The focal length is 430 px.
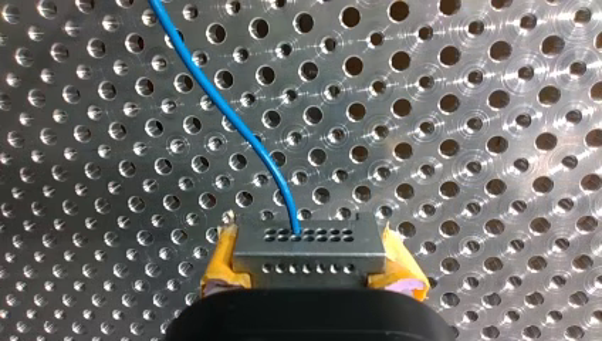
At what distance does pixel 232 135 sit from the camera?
208mm

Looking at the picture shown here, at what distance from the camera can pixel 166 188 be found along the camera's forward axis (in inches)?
8.79

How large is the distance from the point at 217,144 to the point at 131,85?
0.162ft

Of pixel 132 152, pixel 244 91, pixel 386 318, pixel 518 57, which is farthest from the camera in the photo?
pixel 132 152

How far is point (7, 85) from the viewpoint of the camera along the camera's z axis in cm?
21.8

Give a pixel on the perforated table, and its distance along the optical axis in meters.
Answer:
[460, 142], 0.192 meters

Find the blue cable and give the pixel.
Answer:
[220, 107]

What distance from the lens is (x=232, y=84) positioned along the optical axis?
0.199m

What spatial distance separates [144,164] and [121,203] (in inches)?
1.11

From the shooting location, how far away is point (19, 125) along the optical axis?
0.736 ft

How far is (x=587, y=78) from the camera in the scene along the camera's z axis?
176 millimetres

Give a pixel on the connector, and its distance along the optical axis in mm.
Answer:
(305,242), 126 mm

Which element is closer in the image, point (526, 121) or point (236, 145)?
point (526, 121)

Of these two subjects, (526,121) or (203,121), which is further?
(203,121)

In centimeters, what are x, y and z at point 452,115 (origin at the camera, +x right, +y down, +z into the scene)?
(6.6, -2.9, 18.9)

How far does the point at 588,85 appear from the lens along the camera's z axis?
177 mm

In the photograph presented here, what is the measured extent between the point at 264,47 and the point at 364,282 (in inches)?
4.62

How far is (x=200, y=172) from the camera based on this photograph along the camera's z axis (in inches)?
8.54

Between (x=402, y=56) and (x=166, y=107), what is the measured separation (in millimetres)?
114

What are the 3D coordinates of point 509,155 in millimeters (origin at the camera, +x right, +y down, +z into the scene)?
(92, -12, 191)
